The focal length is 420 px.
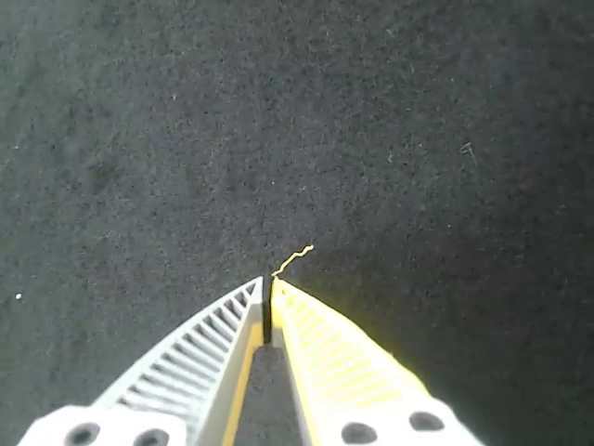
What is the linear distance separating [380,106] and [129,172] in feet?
0.34

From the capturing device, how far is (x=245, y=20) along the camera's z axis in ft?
0.55

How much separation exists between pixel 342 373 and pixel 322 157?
82mm

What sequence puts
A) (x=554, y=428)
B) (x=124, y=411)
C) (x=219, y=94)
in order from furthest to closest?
1. (x=219, y=94)
2. (x=554, y=428)
3. (x=124, y=411)

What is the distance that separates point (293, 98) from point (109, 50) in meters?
0.09

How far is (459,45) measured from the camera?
14.3 centimetres

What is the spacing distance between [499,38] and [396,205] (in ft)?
0.21

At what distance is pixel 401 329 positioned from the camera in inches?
5.37

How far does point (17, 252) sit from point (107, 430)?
5.60 inches

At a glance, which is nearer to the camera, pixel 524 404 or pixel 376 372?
pixel 376 372

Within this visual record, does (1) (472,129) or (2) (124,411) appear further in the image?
(1) (472,129)

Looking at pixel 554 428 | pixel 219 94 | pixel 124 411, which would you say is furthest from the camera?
pixel 219 94

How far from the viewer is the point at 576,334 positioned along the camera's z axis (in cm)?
12.3

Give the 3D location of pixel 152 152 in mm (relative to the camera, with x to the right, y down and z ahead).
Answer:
(-54, -26, 170)

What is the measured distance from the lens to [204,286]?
0.515ft

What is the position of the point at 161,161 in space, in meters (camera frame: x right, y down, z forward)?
(-0.050, -0.022, 0.169)

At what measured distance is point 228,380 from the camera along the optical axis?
0.09 meters

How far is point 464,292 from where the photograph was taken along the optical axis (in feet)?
0.44

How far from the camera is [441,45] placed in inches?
5.68

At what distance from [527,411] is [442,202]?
6.7cm

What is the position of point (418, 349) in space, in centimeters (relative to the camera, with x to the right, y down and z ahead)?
(4.2, 4.2, 13.4)

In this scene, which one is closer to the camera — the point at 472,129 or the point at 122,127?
the point at 472,129

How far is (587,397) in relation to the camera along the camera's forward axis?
4.74 inches
